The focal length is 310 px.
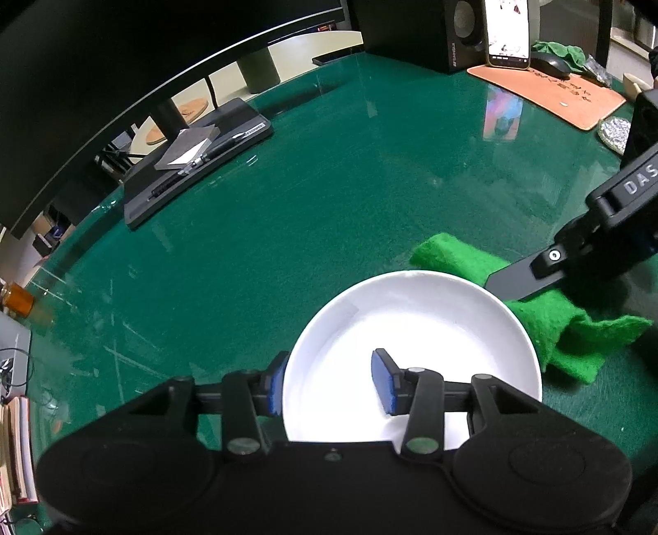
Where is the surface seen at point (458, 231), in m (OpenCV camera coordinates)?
(0.095, -0.040, 0.220)

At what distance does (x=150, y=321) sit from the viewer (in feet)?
0.814

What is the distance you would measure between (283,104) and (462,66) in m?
0.288

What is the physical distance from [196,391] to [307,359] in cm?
5.7

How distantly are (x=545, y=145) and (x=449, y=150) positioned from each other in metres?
0.117

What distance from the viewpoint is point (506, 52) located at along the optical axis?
32.3cm

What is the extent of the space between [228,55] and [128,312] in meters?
0.317

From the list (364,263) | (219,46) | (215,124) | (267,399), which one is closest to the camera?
(267,399)

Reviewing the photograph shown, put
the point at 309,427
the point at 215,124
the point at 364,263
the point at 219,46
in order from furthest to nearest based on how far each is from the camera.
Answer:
the point at 215,124 > the point at 219,46 > the point at 364,263 > the point at 309,427

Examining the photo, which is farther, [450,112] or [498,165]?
[450,112]

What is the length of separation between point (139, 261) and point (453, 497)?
1.179 ft

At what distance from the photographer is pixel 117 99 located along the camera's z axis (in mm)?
238

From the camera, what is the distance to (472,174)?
0.810 feet

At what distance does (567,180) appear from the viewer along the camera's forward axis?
0.723ft

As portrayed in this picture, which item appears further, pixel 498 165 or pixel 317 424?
pixel 498 165

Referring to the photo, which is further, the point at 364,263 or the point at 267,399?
the point at 364,263

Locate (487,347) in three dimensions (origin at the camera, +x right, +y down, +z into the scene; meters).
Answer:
(0.076, 0.032, 0.138)

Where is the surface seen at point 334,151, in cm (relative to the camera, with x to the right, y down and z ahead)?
(0.0, -14.1, 30.6)

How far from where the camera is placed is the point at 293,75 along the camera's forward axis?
1.909ft

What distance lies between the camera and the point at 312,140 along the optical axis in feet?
1.076

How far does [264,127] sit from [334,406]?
34.6 cm

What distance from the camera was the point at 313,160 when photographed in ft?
1.004

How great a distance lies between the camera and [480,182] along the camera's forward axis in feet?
0.789
